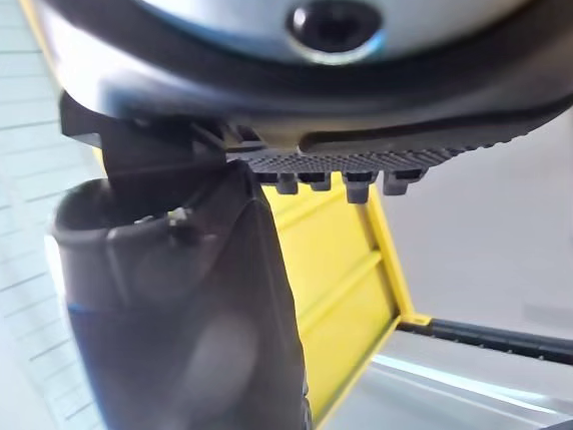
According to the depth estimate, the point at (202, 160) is 6.2cm from the camera.
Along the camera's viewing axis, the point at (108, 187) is 6.1cm out.
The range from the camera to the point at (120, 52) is 4.8cm.
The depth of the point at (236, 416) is 6.3cm.
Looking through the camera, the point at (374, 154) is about 7.4cm away.
